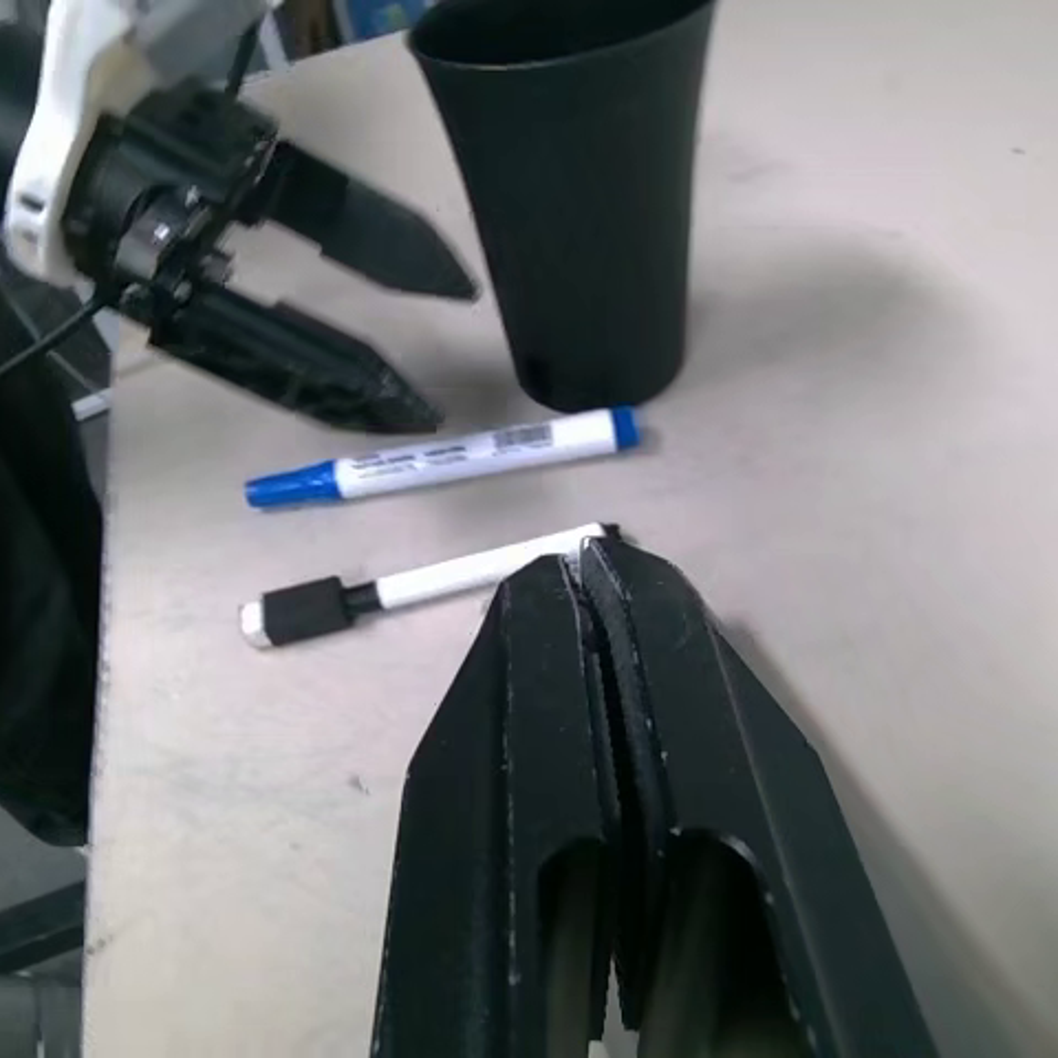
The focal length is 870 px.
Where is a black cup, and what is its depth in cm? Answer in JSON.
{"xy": [574, 247], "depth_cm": 25.6}
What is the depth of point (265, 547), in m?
0.28
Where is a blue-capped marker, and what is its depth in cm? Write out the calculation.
Position in the image: (587, 435)
Edge pixels: (248, 497), (636, 426)
Apparent size = √((636 − 248)² + (497 − 426)²) = 394 px
Real size ≈ 12.8 cm
Depth = focal length × real size / apparent size = 870 × 12.8 / 394 = 28.3 cm
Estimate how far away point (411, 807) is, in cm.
6.3
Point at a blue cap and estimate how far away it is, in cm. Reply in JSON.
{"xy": [314, 483], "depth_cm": 28.3}
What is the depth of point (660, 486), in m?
0.26
